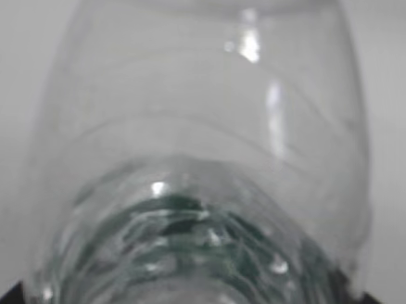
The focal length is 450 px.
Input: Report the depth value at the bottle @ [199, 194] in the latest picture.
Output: 0.240 metres
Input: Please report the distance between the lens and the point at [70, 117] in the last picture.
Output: 0.294 metres
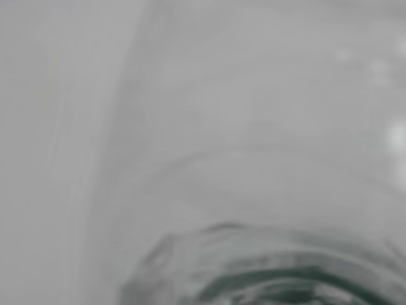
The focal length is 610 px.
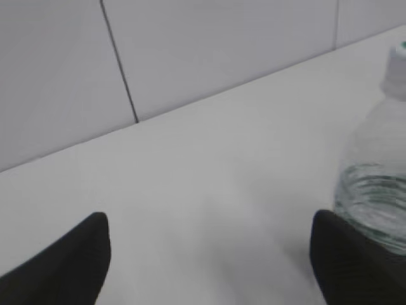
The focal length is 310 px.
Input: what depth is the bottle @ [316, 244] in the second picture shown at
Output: 0.237 metres
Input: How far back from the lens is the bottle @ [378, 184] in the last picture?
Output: 0.157 metres
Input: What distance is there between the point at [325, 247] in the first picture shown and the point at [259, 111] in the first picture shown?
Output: 0.114 metres
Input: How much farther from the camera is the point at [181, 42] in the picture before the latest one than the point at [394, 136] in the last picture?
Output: 0.234 metres
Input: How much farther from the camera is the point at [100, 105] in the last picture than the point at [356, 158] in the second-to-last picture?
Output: 0.175 metres
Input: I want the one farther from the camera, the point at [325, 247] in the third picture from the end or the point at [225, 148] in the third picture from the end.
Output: the point at [225, 148] in the third picture from the end
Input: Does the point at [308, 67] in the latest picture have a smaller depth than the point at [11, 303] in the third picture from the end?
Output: no
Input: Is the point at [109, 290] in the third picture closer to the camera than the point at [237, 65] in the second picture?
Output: yes
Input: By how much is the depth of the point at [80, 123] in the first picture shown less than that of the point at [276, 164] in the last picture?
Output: 0.061 metres
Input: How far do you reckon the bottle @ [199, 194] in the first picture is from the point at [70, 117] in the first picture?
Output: 0.110 metres
